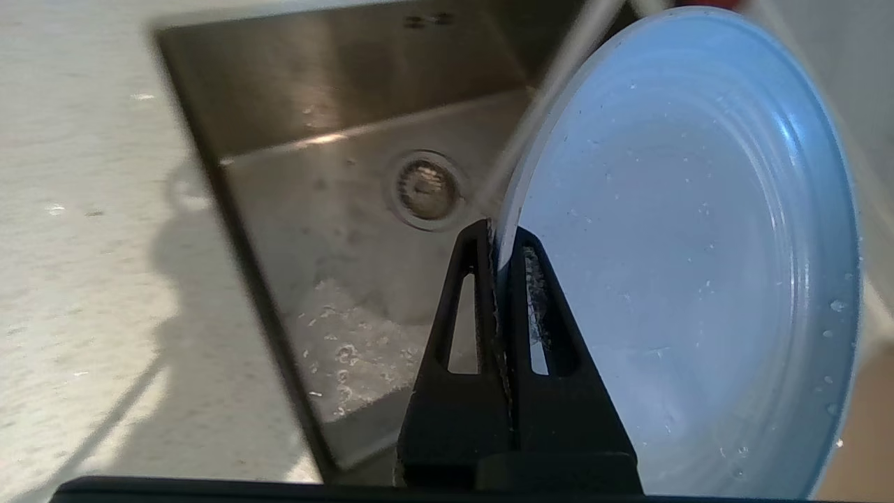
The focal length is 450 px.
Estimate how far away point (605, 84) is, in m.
0.151
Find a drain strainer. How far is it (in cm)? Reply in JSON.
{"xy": [427, 180], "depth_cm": 59.0}
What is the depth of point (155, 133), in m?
0.317
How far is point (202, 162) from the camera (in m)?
0.321
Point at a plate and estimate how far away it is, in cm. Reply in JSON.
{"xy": [681, 196], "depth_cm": 18.2}
